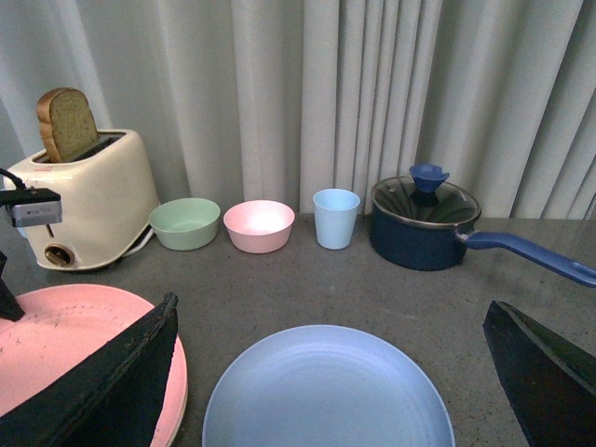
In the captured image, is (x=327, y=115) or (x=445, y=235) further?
(x=327, y=115)

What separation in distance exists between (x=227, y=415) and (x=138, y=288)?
0.835 feet

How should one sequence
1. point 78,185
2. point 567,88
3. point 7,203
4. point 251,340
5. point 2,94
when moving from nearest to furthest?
1. point 7,203
2. point 251,340
3. point 78,185
4. point 567,88
5. point 2,94

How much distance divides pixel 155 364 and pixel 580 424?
89mm

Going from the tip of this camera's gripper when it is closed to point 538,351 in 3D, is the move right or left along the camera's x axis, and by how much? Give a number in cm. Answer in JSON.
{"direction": "right", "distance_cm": 4.5}

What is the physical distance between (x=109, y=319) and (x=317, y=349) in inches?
9.47

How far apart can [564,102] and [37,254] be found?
0.83 metres

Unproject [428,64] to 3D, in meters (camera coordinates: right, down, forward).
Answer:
(0.199, -0.249, 0.562)

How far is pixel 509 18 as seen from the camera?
21.03 inches

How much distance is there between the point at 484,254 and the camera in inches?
23.56

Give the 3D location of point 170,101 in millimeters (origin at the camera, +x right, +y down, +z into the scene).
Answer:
(-217, -215, 628)

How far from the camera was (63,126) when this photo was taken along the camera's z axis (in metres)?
0.53

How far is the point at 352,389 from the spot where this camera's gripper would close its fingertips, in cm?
31.9

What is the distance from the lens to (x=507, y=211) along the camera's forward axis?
69.0cm

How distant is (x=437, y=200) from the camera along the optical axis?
0.57m

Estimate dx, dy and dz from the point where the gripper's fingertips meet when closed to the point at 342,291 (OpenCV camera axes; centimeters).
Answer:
(5.4, 6.6, 42.1)

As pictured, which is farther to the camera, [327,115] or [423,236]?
[327,115]

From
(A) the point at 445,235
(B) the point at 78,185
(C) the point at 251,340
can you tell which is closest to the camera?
(C) the point at 251,340

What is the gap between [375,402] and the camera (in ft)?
1.21

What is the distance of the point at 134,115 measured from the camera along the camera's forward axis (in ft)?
2.15

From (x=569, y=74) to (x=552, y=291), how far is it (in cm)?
33.3

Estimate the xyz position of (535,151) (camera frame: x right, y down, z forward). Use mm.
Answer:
(411, -134, 639)

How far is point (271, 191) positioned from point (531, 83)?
45.4 centimetres

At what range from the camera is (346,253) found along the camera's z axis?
599mm

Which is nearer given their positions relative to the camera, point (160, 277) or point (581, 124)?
point (160, 277)

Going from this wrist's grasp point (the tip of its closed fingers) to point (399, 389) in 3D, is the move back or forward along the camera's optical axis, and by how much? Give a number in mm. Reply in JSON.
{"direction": "forward", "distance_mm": 276}

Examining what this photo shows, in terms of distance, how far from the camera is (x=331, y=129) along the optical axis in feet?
2.03
